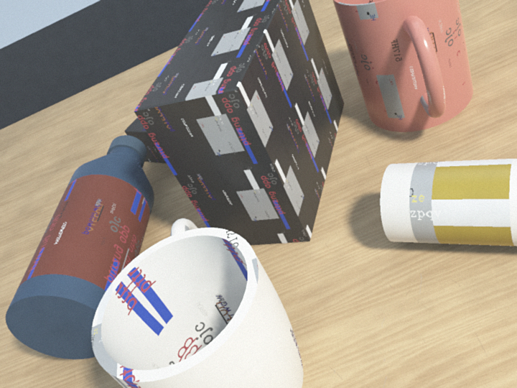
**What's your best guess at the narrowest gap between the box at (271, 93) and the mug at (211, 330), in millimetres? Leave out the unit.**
24

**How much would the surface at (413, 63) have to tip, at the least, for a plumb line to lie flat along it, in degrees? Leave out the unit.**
0

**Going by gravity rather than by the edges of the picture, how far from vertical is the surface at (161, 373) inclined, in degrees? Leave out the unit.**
90

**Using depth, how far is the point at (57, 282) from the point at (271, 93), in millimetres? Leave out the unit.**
157

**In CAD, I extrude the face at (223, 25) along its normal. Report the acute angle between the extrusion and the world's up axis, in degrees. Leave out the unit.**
0

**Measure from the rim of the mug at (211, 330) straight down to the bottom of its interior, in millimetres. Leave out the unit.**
71

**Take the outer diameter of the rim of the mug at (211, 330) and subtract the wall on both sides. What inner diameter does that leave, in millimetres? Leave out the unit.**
69

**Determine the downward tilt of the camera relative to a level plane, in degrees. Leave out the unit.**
37

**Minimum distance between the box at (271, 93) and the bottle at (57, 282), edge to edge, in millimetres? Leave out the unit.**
49

